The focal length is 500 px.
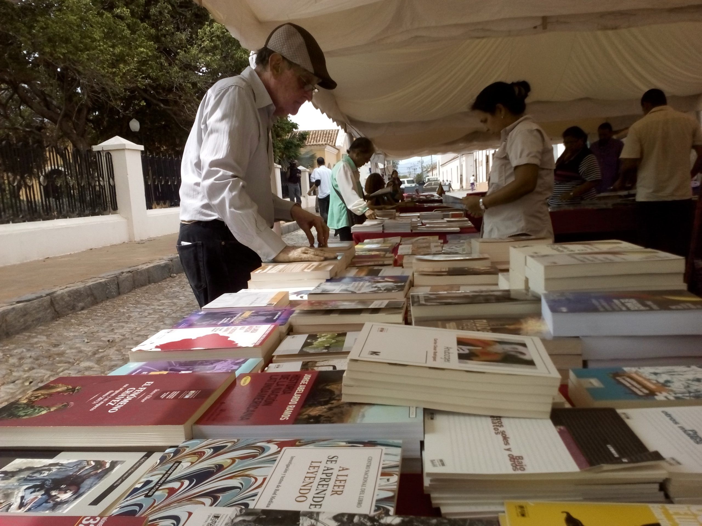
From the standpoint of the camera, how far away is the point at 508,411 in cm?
69

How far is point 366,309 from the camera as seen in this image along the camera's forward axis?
1195mm

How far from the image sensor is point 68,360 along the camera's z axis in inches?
131

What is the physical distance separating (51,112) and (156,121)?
3.73 meters

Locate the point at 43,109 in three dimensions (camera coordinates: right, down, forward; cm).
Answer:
(-909, -454, 1467)

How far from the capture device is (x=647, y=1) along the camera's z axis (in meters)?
2.72

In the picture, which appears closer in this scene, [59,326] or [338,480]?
[338,480]

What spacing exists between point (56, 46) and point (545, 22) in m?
12.4

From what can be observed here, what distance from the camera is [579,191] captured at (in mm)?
4266

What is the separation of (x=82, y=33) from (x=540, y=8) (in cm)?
1257

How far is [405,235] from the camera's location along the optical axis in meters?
3.44

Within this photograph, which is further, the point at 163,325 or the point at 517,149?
the point at 163,325

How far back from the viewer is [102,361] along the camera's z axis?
327cm

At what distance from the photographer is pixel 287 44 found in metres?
1.70

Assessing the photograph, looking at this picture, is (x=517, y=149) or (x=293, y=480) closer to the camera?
(x=293, y=480)

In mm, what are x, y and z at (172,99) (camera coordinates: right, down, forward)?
(-5865, -5386, 16359)

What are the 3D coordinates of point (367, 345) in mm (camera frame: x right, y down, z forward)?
(25, 131, 787)

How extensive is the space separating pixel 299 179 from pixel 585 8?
18.5 metres

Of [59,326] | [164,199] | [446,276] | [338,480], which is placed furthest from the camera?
[164,199]

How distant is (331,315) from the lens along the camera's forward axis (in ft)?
3.92

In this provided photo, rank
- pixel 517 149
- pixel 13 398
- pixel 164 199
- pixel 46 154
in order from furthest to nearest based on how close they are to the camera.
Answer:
1. pixel 164 199
2. pixel 46 154
3. pixel 13 398
4. pixel 517 149

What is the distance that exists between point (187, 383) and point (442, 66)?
4688mm

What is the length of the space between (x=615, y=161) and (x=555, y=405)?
5739mm
